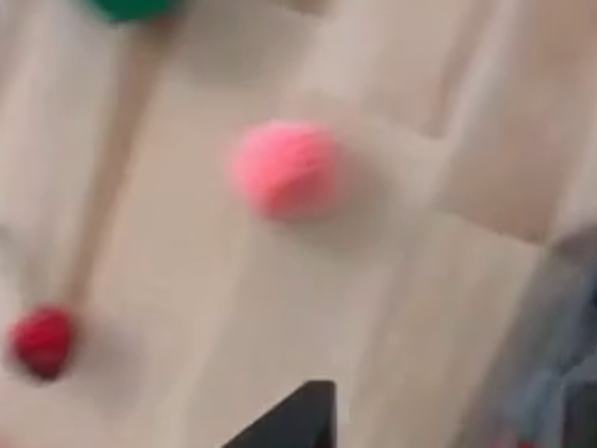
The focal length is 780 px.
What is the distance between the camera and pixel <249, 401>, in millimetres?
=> 258
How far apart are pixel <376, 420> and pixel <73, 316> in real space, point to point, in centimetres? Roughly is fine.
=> 10
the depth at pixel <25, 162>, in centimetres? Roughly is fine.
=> 26
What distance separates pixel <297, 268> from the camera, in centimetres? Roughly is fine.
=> 26
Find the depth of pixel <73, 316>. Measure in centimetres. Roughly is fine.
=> 26
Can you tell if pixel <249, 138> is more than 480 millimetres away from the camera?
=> Nope
